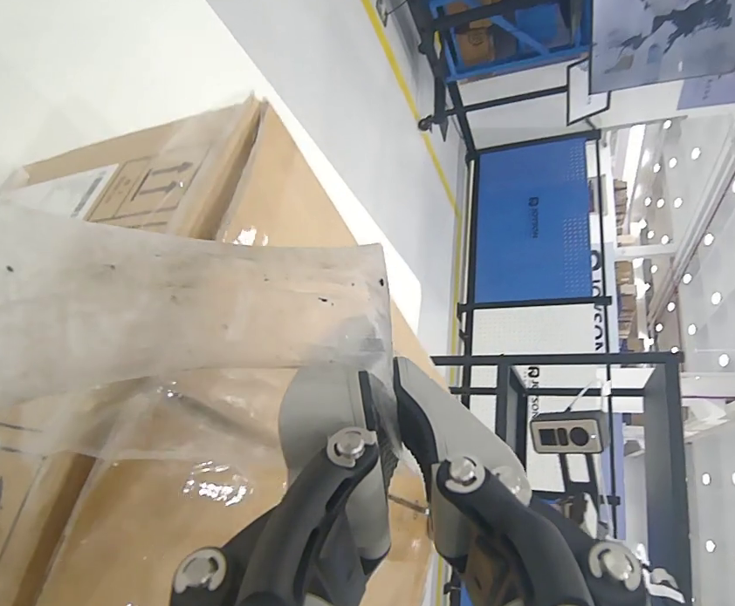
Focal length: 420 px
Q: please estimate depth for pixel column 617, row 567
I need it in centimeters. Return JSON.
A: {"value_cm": 6.3}
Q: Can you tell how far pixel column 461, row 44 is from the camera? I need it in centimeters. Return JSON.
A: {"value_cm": 307.5}
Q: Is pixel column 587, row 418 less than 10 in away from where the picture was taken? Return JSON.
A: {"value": false}
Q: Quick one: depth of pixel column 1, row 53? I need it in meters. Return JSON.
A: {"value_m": 0.237}
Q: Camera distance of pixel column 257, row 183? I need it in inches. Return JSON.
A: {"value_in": 6.3}
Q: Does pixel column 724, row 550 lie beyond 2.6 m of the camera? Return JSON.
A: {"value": true}
